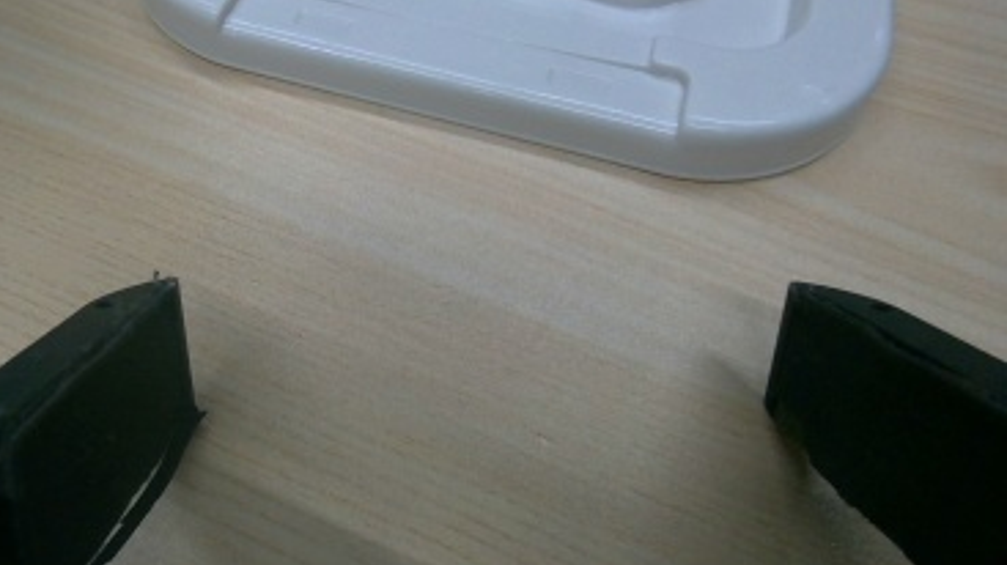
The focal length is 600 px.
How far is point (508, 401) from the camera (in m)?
0.097
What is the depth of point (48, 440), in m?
0.055
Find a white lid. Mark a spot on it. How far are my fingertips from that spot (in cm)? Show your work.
Where the fingertips would meet: at (471, 294), depth ~ 11.2 cm
White lid: at (610, 56), depth ~ 11.8 cm
Forward = object depth - fingertip depth = 11.8 - 11.2 = 0.6 cm
Right of the fingertips ~ 2.8 cm
Down from the fingertips ~ -4.7 cm
Distance = sqrt(forward**2 + right**2 + down**2) = sqrt(0.6**2 + 2.8**2 + (-4.7)**2) = 5.5 cm
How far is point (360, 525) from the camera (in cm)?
8.9
